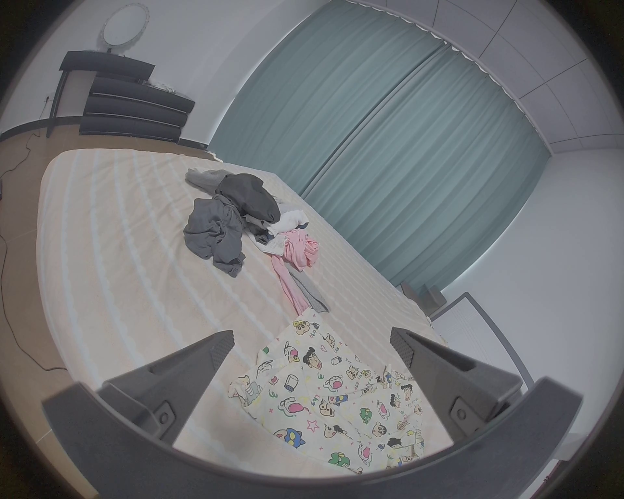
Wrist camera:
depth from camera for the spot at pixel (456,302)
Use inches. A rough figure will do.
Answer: roughly 47in
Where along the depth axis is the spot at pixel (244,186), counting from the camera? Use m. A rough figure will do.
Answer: roughly 0.45m
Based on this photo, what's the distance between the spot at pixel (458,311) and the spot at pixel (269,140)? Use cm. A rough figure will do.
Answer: roughly 247cm
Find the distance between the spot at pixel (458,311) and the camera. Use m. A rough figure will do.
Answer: roughly 1.11m
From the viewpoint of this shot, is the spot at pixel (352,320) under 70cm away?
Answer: yes
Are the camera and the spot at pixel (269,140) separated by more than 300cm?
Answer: no
